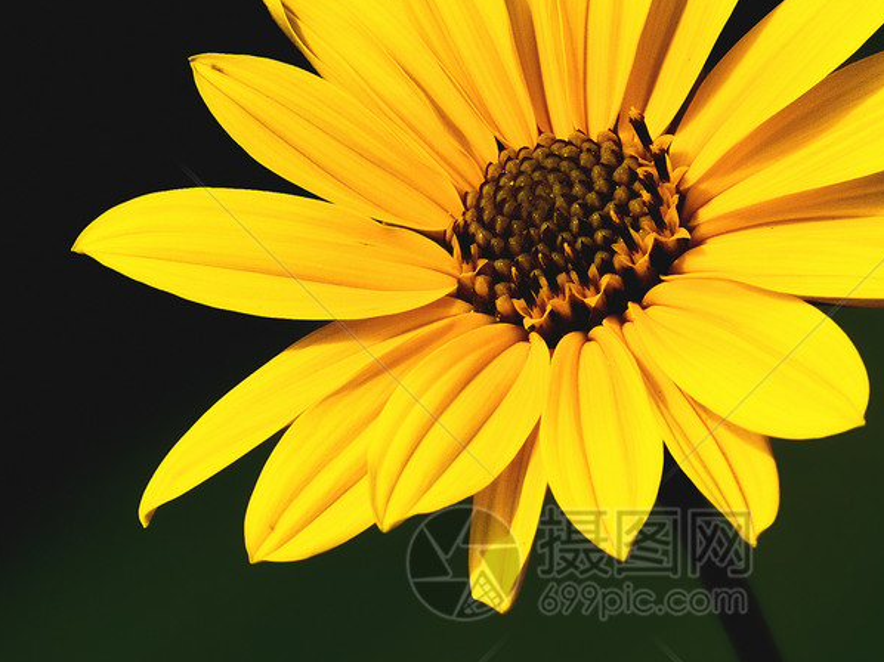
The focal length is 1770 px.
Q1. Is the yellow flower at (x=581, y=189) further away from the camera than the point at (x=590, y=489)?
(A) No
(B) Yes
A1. B

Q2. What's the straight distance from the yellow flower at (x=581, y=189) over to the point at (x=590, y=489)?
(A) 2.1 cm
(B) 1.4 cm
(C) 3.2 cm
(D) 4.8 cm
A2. C

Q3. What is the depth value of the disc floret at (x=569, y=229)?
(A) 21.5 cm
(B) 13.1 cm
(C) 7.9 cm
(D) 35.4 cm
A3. B

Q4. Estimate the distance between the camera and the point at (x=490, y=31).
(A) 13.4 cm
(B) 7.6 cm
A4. A

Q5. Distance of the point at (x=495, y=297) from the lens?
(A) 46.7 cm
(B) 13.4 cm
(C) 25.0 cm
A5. B

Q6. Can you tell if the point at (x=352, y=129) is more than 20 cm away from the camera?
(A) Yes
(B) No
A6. B

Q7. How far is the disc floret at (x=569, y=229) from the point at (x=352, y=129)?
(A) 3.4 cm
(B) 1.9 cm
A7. B

